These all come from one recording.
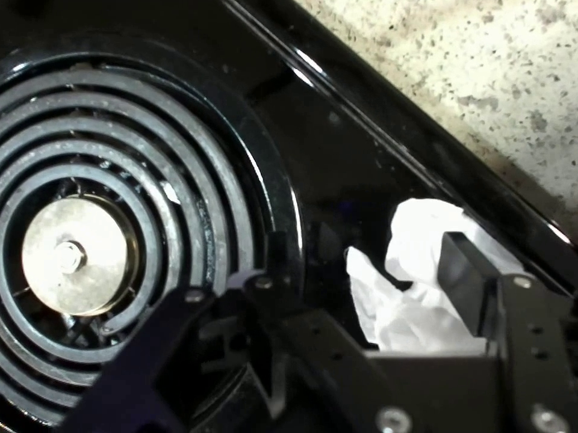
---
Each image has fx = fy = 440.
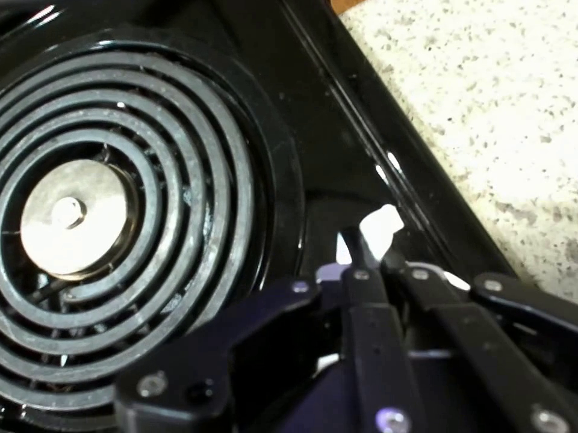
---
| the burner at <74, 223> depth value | 8.9 in |
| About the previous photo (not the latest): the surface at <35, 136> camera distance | 9.1 in |
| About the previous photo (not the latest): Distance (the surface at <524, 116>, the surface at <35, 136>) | 10.3 in |
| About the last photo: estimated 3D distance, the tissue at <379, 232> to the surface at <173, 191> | 4.3 in |
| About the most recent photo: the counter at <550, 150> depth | 9.6 in |
